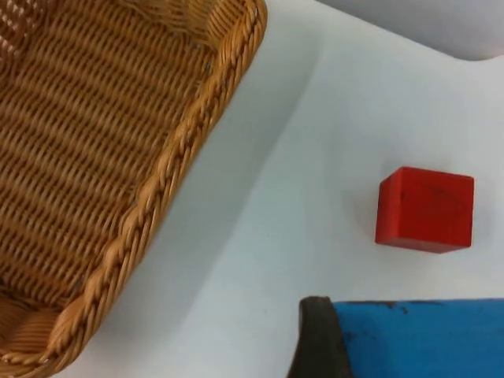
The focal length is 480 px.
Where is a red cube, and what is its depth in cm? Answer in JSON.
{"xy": [424, 205], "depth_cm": 31.9}
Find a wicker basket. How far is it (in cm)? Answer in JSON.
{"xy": [116, 87], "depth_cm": 36.7}
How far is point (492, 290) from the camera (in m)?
0.359
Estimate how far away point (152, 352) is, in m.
0.338
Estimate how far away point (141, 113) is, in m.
0.363
